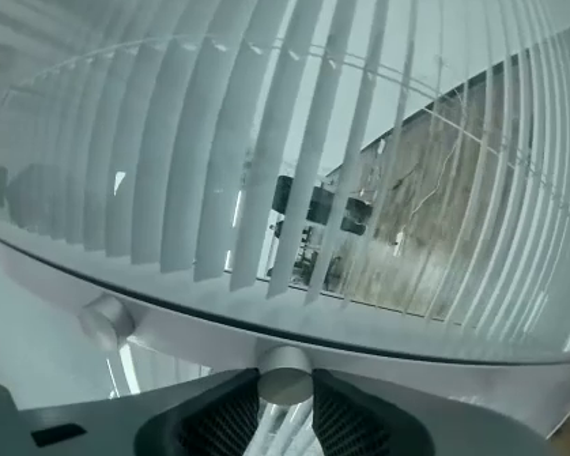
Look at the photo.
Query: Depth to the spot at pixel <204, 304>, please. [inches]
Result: 4.1
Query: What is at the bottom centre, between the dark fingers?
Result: It is a light-coloured round knob.
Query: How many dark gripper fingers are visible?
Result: There are two dark gripper fingers.
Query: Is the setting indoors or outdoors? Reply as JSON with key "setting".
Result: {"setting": "indoors"}
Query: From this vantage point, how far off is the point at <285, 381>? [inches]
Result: 3.6
